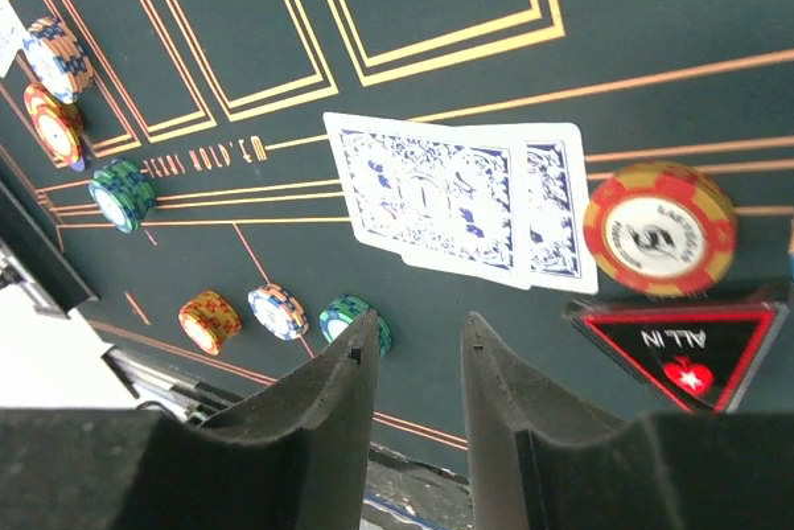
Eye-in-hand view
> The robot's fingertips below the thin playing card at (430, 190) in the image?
yes
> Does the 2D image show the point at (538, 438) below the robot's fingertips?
yes
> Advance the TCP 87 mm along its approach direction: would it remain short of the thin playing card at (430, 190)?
no
